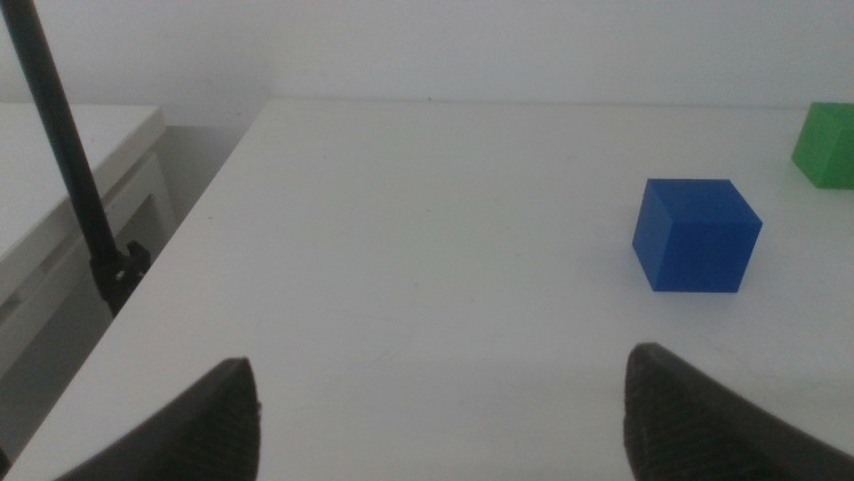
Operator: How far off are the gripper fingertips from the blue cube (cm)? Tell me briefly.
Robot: My estimate: 26.0 centimetres.
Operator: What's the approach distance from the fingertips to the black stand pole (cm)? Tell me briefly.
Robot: Estimated 32.5 centimetres.
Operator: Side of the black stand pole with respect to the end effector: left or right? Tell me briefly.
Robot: Left, as far as I can tell.
